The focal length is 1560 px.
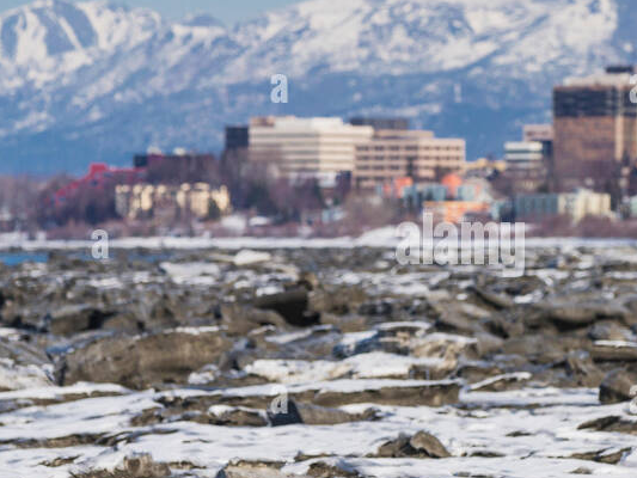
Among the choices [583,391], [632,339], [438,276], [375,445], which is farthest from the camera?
[438,276]

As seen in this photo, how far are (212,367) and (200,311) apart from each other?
12.3 m

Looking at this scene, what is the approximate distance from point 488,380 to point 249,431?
5795mm

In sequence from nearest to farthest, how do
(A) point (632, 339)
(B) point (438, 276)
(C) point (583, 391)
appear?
(C) point (583, 391), (A) point (632, 339), (B) point (438, 276)

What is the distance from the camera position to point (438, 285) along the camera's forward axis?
5822 cm

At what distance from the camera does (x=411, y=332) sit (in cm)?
3085

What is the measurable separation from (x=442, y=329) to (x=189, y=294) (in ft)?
74.0

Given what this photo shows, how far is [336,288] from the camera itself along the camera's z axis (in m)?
40.4

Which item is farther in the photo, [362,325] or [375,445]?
[362,325]

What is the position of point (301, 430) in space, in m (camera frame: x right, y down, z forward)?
(-0.21, 2.45, 19.99)

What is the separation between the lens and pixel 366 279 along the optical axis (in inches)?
2722

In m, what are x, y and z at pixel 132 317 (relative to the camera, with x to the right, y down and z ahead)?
(-4.36, 1.85, 37.19)

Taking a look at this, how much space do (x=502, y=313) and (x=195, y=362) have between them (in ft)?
34.0

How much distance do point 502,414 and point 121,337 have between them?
325 inches

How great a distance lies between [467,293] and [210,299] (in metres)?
10.9

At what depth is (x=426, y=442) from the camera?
1773 cm

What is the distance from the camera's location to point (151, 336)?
2687 centimetres

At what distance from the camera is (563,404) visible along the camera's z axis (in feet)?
72.7

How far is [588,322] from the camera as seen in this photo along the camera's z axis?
108 ft

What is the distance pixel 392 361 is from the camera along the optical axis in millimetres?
25529

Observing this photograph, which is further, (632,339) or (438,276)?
(438,276)

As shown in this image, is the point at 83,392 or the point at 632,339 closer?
the point at 83,392

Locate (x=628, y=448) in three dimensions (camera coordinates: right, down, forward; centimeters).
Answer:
(354, 240, 1759)
